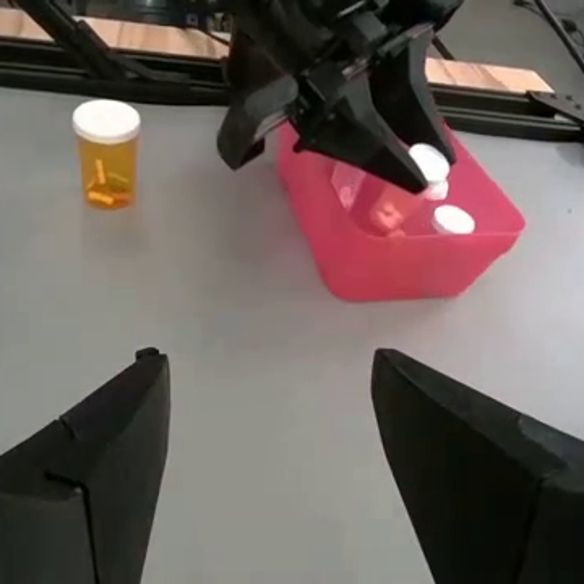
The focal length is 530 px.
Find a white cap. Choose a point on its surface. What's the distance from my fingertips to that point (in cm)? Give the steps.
Where the fingertips would meet: at (283, 377), depth ≈ 10.9 cm
White cap: at (104, 119), depth ≈ 35.7 cm
Forward = object depth − fingertip depth = 35.7 − 10.9 = 24.8 cm
Right of the fingertips ≈ -9.6 cm
Down from the fingertips ≈ -13.2 cm
Distance = √(forward² + right² + down²) = √(24.8² + (-9.6)² + (-13.2)²) = 29.7 cm
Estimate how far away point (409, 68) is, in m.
0.308
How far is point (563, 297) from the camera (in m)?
0.395
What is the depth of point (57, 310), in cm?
32.3
